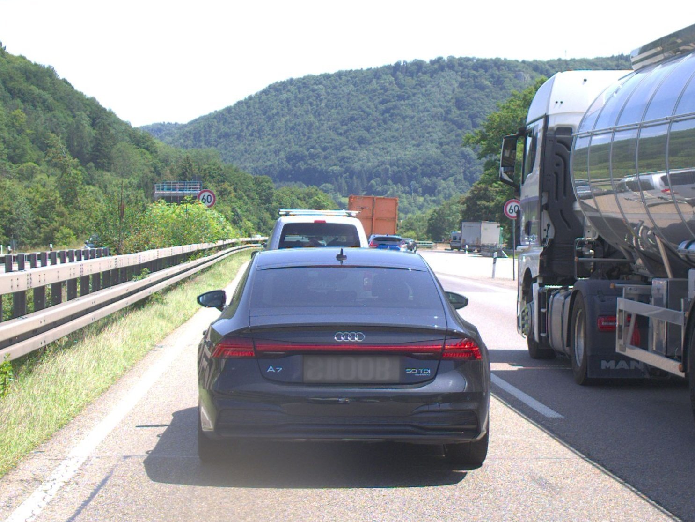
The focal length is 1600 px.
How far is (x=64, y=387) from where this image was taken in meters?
14.0

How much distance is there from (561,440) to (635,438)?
0.56m

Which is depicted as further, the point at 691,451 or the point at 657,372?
the point at 657,372

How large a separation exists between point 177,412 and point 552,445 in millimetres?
3499

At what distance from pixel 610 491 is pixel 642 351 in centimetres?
569

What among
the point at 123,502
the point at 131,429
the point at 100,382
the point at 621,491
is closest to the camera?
the point at 123,502

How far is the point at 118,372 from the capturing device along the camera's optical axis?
16209 mm

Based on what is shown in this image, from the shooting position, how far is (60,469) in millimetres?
10336

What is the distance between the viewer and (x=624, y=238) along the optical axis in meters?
17.7

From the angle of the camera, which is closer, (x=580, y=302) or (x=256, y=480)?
(x=256, y=480)

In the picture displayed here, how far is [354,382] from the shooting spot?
925 centimetres

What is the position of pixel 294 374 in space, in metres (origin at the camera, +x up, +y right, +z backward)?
(-0.66, -0.31, -9.39)

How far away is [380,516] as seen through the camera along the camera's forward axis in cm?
869

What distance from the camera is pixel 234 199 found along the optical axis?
61468 mm

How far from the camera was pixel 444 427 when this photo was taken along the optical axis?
30.2 ft

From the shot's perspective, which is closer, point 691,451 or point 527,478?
point 527,478

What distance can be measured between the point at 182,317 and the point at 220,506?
56.8 ft

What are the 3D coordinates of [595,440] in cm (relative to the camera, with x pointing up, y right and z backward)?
(-134, 186, -1213)

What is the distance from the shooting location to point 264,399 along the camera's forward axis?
925 centimetres

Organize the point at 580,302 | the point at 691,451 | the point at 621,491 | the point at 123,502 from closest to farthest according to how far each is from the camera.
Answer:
the point at 123,502 < the point at 621,491 < the point at 691,451 < the point at 580,302

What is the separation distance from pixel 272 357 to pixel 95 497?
1301 millimetres

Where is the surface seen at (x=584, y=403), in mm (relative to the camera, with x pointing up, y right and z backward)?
(-1304, 2181, -14826)

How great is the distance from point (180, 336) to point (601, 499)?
14057 mm
